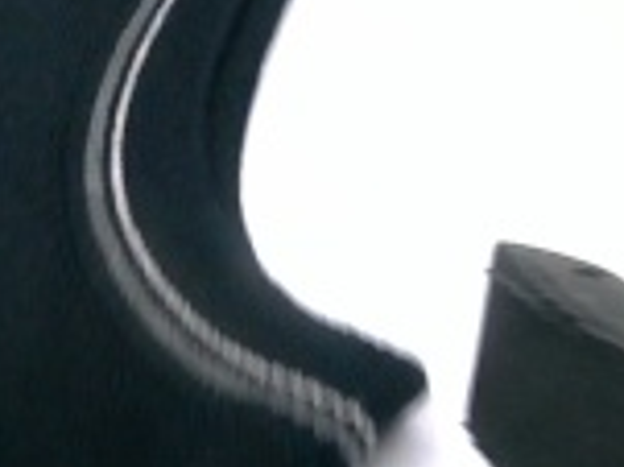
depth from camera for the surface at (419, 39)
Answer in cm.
20.9
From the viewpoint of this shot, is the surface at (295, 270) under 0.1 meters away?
no
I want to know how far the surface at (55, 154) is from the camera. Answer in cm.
17.4
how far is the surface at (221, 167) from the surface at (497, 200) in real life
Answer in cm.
5.2
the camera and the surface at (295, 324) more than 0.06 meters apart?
yes
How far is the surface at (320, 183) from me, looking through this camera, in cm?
17.7
